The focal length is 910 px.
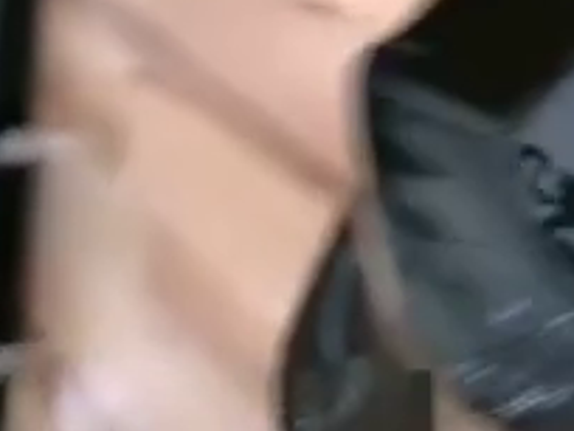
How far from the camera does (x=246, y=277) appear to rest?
0.285 m

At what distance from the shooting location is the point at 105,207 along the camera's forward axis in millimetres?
375

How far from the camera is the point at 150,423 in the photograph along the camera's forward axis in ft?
1.140

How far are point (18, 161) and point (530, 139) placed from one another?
1.076 ft

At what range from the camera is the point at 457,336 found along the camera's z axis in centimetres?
15.1

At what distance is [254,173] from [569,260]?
15.1 cm

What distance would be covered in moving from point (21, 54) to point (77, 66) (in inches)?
2.09

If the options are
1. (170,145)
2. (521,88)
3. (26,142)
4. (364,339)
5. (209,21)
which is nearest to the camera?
(521,88)

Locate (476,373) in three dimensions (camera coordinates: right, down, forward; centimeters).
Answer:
(3.1, 2.6, 14.8)

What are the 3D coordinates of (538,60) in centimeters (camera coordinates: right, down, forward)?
(4.2, -2.6, 14.9)

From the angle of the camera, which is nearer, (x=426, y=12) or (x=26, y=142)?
(x=426, y=12)

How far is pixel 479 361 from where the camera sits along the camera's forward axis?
0.147 m

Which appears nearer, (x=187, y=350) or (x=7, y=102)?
(x=187, y=350)

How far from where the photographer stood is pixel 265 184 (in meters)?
0.274

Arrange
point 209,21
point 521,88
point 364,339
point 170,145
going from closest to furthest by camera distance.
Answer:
1. point 521,88
2. point 364,339
3. point 209,21
4. point 170,145

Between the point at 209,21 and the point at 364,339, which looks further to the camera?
the point at 209,21

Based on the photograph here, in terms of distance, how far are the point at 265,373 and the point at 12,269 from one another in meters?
0.217

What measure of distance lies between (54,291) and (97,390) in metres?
0.057

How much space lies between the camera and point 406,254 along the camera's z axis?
164mm

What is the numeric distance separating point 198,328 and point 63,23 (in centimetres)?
16.1

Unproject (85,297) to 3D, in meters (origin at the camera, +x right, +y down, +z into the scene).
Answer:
(-0.078, 0.034, 0.396)

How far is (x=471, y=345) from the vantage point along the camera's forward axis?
0.488ft

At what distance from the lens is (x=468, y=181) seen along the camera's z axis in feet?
0.518
